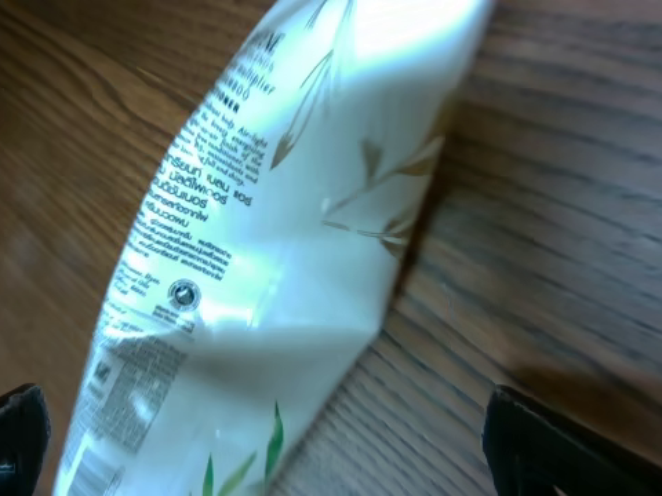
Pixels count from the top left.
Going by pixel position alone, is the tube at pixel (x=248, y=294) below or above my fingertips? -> Above.
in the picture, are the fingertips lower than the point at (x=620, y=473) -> No.
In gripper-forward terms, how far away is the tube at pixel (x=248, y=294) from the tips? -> 1.0 in.
